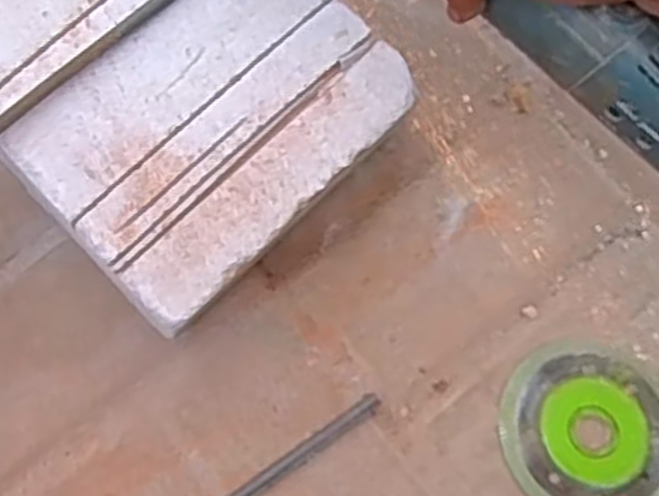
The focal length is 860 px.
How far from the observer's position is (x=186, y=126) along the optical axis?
0.456m

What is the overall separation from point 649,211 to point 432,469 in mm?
208

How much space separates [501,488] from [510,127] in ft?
0.698

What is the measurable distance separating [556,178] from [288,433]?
0.227m

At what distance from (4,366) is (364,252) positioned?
0.745 feet

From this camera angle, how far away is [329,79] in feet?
1.566

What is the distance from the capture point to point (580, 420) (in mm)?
552

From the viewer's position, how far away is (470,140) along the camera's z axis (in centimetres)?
55.4

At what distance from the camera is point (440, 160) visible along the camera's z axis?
55.8cm

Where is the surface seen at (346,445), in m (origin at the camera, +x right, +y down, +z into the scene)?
(0.007, 0.113, 0.523)

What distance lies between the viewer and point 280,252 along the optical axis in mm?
537

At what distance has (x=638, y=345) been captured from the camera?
0.559 m

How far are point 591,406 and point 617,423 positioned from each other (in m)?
0.016

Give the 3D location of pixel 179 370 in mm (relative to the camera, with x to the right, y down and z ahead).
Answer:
(-89, 72, 511)

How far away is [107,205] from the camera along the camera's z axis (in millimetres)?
439

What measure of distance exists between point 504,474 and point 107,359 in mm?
236

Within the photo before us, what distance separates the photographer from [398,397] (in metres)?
0.534

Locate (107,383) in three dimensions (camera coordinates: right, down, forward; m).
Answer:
(-0.130, 0.080, 0.502)
